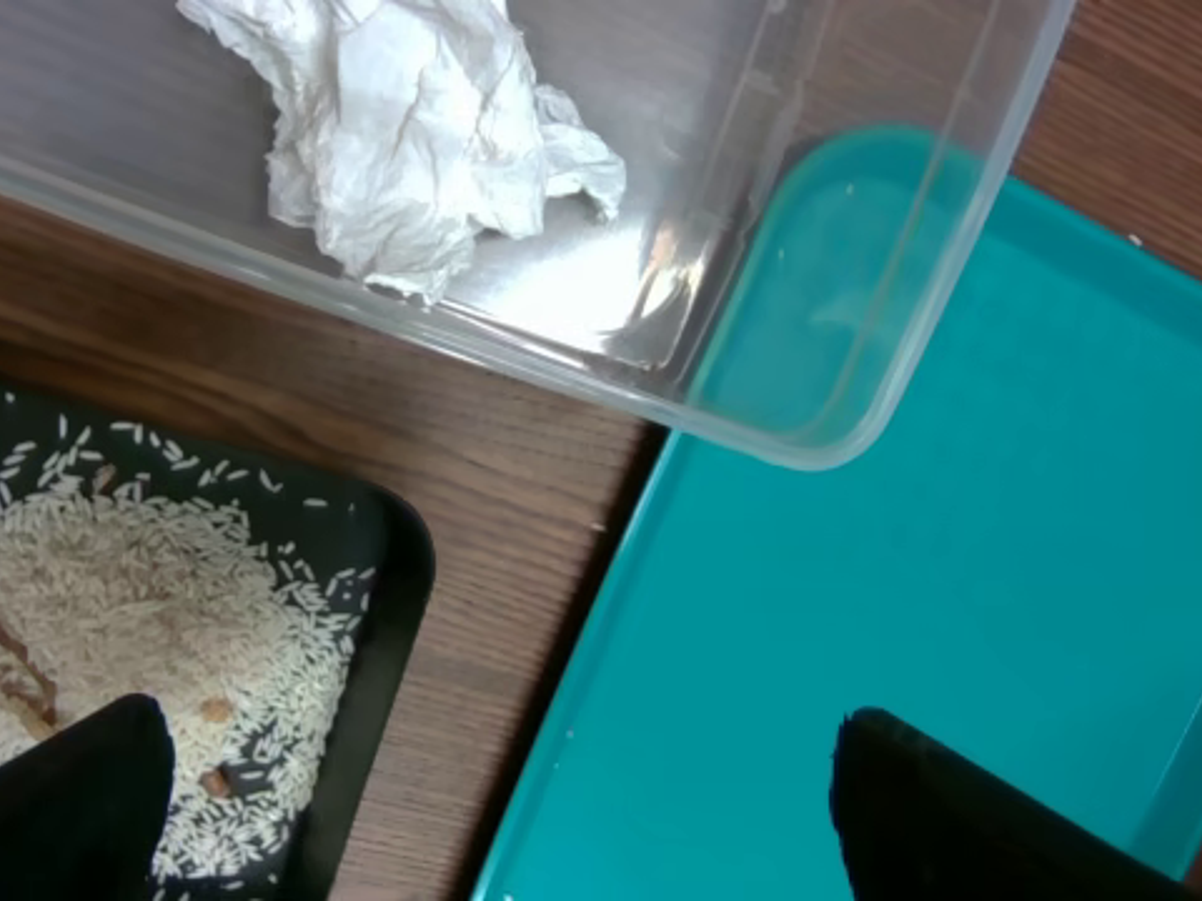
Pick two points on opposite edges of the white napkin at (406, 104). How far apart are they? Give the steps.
Actual size ≈ 7.5 cm
Edge pixels: (269, 166), (525, 51)
Size in pixels = √((525 − 269)² + (166 − 51)²) = 281 px
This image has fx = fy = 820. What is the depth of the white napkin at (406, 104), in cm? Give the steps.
Depth = focal length × actual size / size in pixels = 820 × 7.5 / 281 = 21.9 cm
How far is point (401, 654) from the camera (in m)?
0.260
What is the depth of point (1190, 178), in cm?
30.9
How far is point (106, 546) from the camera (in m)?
0.248
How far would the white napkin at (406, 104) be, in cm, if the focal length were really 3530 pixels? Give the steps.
Depth = focal length × actual size / size in pixels = 3530 × 7.5 / 281 = 94.2 cm
